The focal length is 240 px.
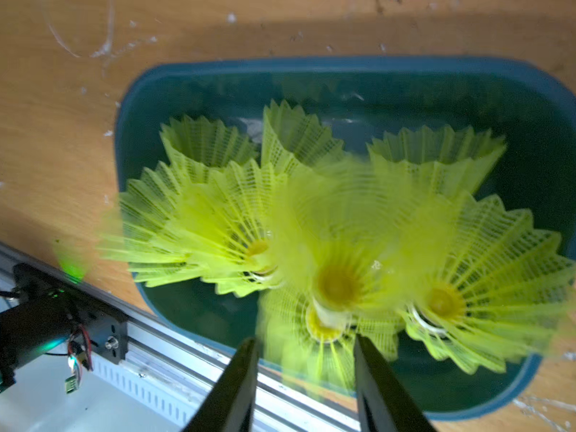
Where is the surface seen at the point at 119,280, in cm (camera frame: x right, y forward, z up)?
(-20.1, 29.6, -7.2)

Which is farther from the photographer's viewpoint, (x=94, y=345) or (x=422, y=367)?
(x=94, y=345)

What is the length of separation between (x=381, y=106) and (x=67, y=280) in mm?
416

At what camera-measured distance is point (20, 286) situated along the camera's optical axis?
34.3 centimetres

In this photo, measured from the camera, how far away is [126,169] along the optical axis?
0.161 meters

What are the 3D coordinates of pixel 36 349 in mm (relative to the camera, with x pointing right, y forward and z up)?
(-287, 287, -142)

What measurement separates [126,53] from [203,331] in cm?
23.4

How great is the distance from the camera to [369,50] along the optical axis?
15.5cm

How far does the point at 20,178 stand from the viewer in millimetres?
319

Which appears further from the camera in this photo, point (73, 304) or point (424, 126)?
point (73, 304)

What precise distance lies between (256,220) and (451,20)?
0.516ft

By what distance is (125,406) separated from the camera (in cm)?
34.1

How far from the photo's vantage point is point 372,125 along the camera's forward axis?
161mm

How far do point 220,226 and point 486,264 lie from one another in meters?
0.135

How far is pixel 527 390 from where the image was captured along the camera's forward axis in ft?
0.537

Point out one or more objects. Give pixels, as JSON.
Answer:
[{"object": "motion-blurred shuttlecock", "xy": [339, 261]}]

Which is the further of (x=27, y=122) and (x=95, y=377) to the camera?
(x=95, y=377)

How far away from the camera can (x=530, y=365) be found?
10.2cm
